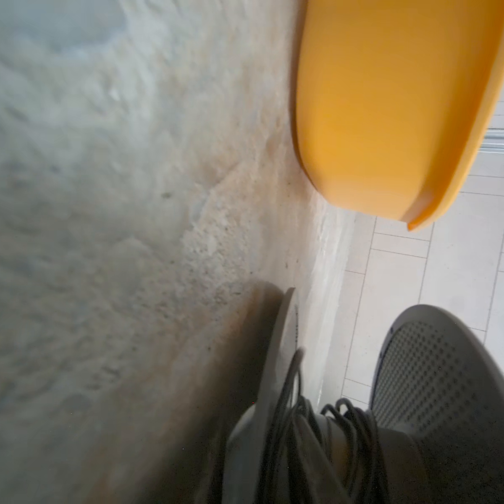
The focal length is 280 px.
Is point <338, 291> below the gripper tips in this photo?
No.

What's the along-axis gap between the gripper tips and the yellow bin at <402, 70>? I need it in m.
0.044 m or so.

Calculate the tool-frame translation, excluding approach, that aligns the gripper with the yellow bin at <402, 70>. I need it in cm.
Go 4.8 cm to the right and 10.0 cm up.

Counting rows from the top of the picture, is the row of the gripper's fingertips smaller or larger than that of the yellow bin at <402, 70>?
The row number is larger for the gripper's fingertips.

